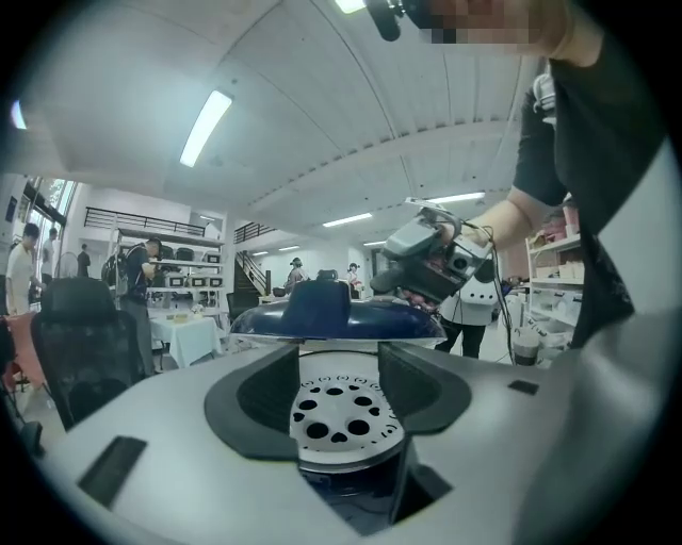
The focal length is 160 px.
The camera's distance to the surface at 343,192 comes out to 10.1 feet.
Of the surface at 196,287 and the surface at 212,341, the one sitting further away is the surface at 196,287.
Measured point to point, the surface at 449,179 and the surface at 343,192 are 6.8 feet apart.
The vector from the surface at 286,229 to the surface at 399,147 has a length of 11.8 feet.
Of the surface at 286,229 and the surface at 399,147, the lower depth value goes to the surface at 399,147.
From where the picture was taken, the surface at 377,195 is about 10.6 feet away.
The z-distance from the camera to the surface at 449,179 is 8.1 feet.
